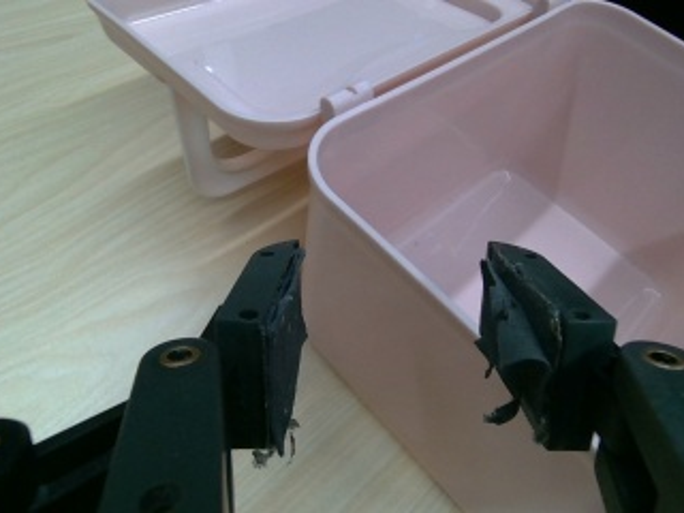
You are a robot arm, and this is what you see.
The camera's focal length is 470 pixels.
the surface at (471, 456) range from camera = 175 mm.
the surface at (650, 140) z distance from camera = 261 mm.
the surface at (595, 116)/the surface at (199, 428) farther from lens = The surface at (595, 116).
spatial distance the surface at (471, 456) to the surface at (182, 253) = 188 mm.
